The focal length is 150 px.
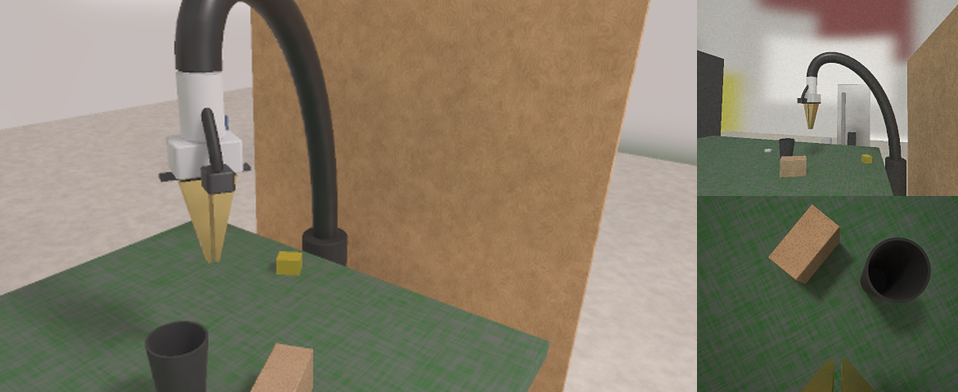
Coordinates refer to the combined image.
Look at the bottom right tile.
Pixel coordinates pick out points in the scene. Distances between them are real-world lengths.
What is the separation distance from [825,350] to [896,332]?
12.6 cm

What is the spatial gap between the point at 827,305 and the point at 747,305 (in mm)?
135

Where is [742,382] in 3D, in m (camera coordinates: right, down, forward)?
(-0.142, 0.149, 0.269)

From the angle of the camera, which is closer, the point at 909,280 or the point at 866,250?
the point at 909,280

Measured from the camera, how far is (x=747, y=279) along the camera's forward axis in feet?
0.895

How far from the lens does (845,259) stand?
261mm

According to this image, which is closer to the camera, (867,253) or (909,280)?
(909,280)

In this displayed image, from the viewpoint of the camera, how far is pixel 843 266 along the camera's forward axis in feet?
0.856

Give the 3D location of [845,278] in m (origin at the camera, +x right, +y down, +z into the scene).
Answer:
(0.032, -0.027, 0.260)

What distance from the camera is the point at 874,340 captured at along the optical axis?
0.254 meters

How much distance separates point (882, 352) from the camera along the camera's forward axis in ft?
0.829

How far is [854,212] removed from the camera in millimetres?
261

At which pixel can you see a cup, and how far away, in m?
(896, 271), 0.212 m

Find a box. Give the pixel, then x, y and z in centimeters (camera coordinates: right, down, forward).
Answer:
(807, 245), at (-2.6, -6.5, 20.5)

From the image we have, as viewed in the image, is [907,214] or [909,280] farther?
[907,214]

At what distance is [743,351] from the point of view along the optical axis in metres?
0.271

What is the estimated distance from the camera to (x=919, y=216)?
25.3cm

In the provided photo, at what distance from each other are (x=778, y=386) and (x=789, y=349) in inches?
2.55

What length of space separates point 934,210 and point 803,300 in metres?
0.276
